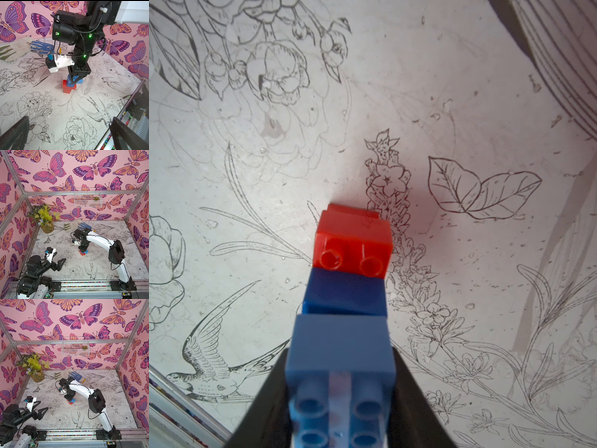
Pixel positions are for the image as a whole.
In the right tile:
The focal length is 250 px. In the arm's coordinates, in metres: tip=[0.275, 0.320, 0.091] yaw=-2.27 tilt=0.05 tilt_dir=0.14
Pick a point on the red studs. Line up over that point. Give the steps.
Red studs: at (352, 242)
Where the gripper would land: (340, 363)
Error right in the image ≈ 0.004 m
Error up in the image ≈ 0.034 m
Image right, in the arm's axes = (cos(yaw), sin(yaw)) = (cos(-2.27), sin(-2.27)) = (-0.644, -0.765)
Image up, in the arm's axes = (-sin(yaw), cos(yaw)) = (0.765, -0.644)
Move = error right * image right + error up * image up = 0.004 * (-0.644, -0.765) + 0.034 * (0.765, -0.644) = (0.023, -0.025) m
New position = tip + move = (0.275, 0.320) + (0.023, -0.025) = (0.298, 0.295) m
Distance to move = sqrt(0.023^2 + (-0.025)^2) = 0.034 m
Lined up before moving (within 0.02 m)? 0.034 >= 0.02, so no
